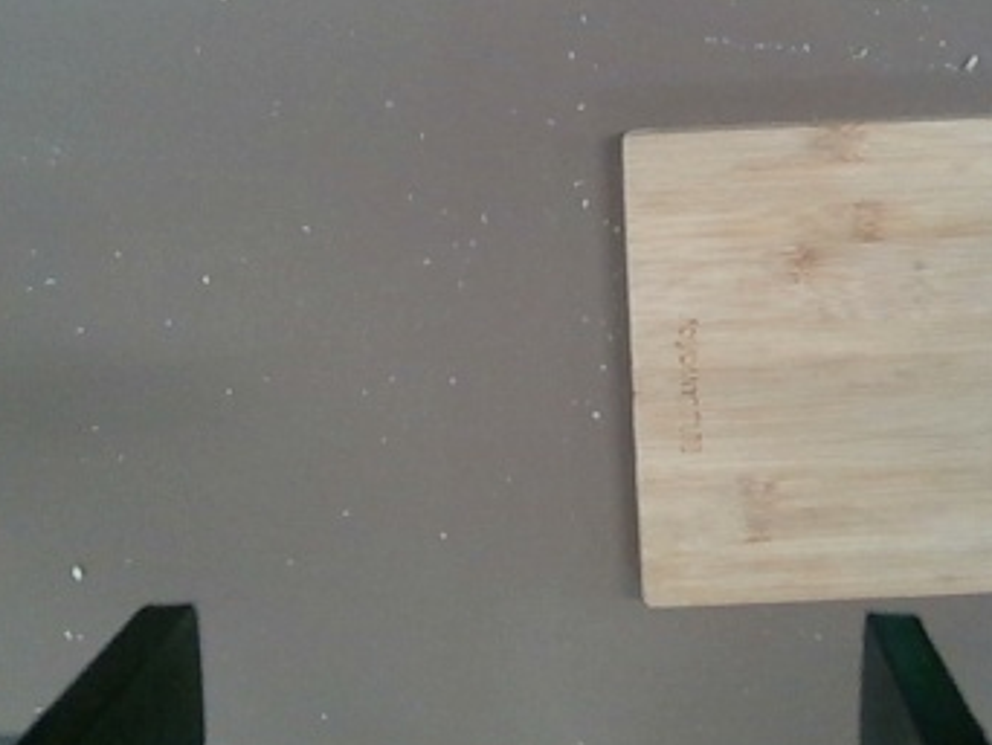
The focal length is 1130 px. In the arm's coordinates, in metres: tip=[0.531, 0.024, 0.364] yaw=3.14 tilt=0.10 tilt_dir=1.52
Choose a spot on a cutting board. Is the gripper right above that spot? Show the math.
Cutting board: at (877, 311)
Spot straight below the gripper: (587, 193)
Error right in the image ≈ 0.134 m
Error up in the image ≈ -0.055 m
Image right, in the arm's axes = (cos(yaw), sin(yaw)) = (cos(3.14), sin(3.14)) = (-1.000, 0.002)
Image up, in the arm's axes = (-sin(yaw), cos(yaw)) = (-0.002, -1.000)
Move = error right * image right + error up * image up = 0.134 * (-1.000, 0.002) + (-0.055) * (-0.002, -1.000) = (-0.134, 0.055) m
Target = tip + move = (0.531, 0.024) + (-0.134, 0.055) = (0.397, 0.079) m
Length of the move = sqrt((-0.134)^2 + 0.055^2) = 0.145 m
Lined up (within 0.02 m)? 0.145 >= 0.02, so no
